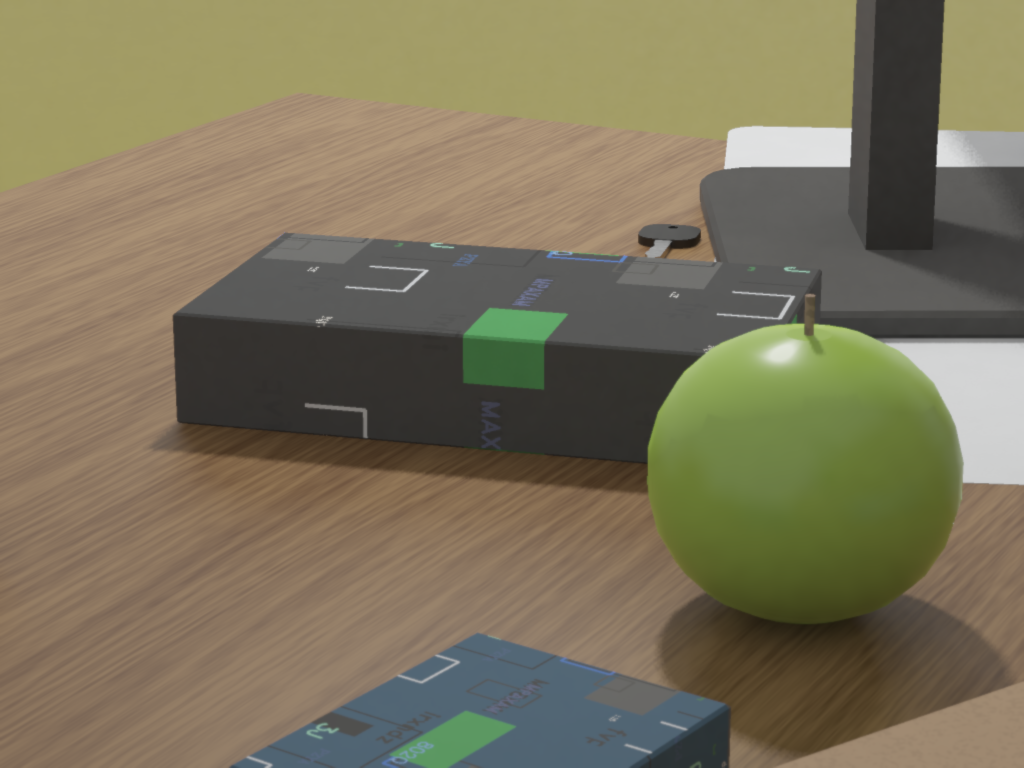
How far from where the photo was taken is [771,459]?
0.647 metres

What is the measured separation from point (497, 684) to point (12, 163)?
339.5cm

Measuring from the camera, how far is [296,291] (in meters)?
0.849

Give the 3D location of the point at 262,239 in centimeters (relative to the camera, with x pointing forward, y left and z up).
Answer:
(105.3, 9.8, 5.7)

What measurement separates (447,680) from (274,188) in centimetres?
58.0

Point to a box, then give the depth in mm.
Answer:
(464, 342), 804 mm

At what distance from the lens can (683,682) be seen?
0.651 m

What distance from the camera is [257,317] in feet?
2.695

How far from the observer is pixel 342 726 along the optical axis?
557 mm

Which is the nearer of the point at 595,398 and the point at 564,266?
the point at 595,398

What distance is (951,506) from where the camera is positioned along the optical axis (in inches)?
26.27

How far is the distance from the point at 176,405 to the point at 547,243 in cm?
25.0

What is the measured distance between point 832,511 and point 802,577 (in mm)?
19

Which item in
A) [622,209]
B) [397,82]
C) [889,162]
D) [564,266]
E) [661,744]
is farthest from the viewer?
[397,82]

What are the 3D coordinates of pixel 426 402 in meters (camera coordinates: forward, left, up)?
(0.813, 0.026, -0.006)

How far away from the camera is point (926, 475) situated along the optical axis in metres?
0.656

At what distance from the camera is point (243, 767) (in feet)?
1.768

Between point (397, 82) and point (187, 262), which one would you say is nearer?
point (187, 262)
